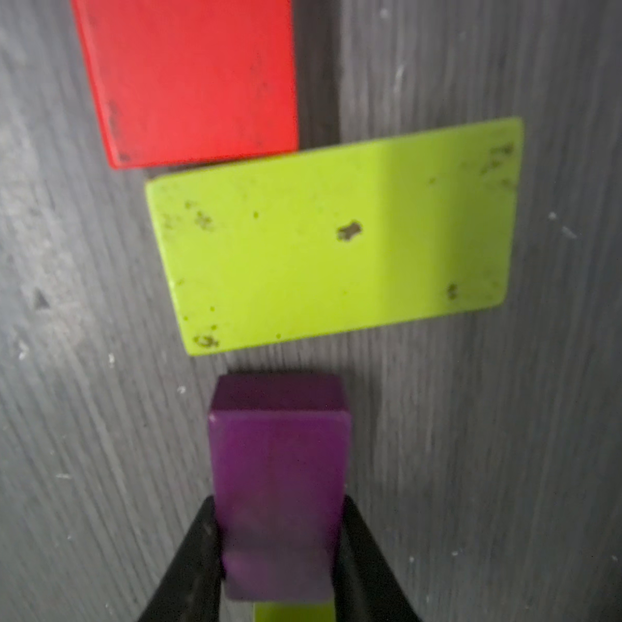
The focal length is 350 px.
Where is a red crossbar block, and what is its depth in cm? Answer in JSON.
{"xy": [188, 63], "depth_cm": 5.1}
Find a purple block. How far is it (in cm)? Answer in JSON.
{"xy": [278, 420], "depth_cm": 7.1}
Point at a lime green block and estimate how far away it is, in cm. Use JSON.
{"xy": [364, 234], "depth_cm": 5.8}
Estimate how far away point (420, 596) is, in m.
0.115
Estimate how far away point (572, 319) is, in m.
0.083
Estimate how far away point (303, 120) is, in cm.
6.5
